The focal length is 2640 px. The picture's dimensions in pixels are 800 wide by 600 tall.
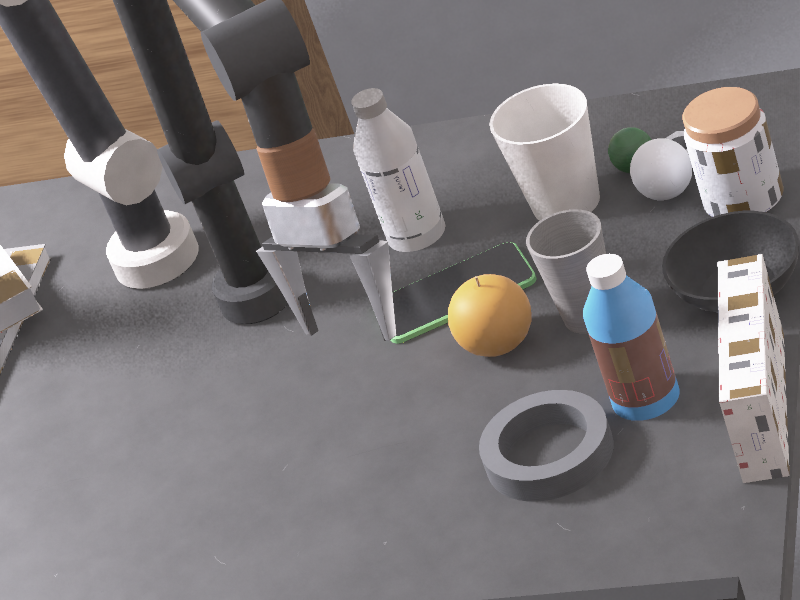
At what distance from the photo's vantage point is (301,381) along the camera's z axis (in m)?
2.376

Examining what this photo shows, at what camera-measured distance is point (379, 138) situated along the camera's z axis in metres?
2.412

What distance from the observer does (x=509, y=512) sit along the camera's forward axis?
7.086ft

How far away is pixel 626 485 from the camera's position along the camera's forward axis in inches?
84.39

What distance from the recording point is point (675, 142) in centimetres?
240.8

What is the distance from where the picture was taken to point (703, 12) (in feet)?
13.371

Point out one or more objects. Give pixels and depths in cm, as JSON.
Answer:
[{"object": "box", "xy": [752, 369], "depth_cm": 207.0}, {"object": "bottle", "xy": [395, 175], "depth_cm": 242.8}]

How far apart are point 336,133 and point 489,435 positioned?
1.475 m

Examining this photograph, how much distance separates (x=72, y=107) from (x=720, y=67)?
1704mm

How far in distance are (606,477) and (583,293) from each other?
0.192m

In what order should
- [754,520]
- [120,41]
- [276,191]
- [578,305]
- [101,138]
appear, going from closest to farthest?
1. [276,191]
2. [754,520]
3. [578,305]
4. [101,138]
5. [120,41]

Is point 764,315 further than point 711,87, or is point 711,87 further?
point 711,87

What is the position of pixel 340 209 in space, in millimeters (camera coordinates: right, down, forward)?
(-44, -66, 1937)

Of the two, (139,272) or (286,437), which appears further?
(139,272)

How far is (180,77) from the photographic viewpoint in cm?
228.9

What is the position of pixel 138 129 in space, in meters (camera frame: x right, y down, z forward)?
(-0.347, -0.226, 3.501)

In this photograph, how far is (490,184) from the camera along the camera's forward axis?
99.54 inches

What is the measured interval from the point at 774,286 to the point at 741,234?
0.100 m
